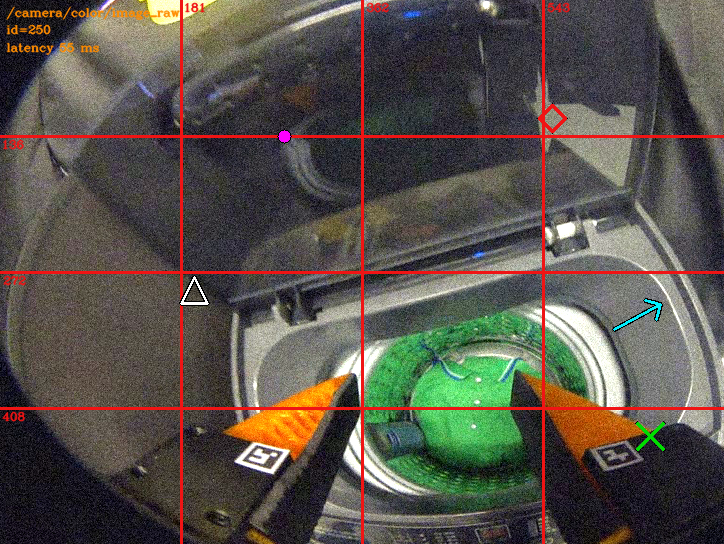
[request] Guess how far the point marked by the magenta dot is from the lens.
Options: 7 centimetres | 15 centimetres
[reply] 15 centimetres
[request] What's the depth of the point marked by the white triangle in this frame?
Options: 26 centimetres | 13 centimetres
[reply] 26 centimetres
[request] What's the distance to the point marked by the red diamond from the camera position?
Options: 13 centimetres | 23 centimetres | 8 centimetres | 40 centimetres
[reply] 13 centimetres
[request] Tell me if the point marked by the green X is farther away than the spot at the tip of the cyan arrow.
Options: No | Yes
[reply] No
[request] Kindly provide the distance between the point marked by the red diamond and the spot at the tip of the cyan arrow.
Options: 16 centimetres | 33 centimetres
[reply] 16 centimetres
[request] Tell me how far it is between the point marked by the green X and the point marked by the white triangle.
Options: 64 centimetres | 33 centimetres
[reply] 33 centimetres
